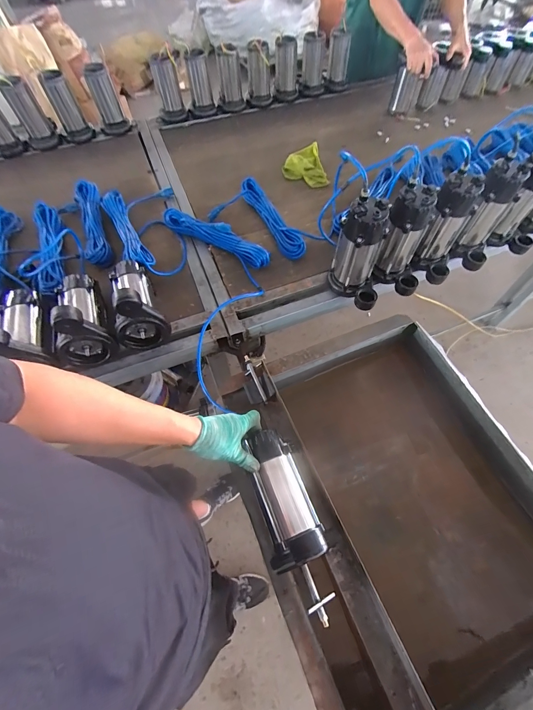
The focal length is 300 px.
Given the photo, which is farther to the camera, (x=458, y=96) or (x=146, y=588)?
(x=458, y=96)

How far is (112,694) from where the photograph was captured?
0.23m

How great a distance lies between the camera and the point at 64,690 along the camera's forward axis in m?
0.19

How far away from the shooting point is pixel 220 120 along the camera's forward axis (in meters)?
1.50

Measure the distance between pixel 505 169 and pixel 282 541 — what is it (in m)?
1.01

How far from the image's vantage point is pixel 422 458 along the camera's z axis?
73.6 cm

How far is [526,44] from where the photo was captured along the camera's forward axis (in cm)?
137.8

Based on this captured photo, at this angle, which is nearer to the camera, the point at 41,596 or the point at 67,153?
the point at 41,596

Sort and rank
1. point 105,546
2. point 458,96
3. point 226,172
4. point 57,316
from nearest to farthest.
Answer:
1. point 105,546
2. point 57,316
3. point 226,172
4. point 458,96

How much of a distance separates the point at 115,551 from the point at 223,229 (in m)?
0.88

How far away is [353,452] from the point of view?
0.80m

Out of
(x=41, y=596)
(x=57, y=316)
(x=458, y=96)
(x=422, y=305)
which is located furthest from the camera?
(x=422, y=305)

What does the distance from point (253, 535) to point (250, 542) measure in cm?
3.1

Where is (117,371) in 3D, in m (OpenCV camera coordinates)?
(-0.368, 0.049, 0.781)

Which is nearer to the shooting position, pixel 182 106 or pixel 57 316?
pixel 57 316

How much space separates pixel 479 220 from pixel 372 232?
1.367 ft

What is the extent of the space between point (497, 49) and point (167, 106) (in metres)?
1.43

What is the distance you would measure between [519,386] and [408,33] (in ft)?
5.47

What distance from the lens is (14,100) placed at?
1292mm

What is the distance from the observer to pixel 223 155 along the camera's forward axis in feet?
4.41

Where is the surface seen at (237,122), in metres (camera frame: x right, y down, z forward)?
(-0.119, -1.047, 1.494)

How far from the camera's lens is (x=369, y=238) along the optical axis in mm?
707

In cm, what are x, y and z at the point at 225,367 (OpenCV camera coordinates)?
(-11.4, 4.6, 89.2)
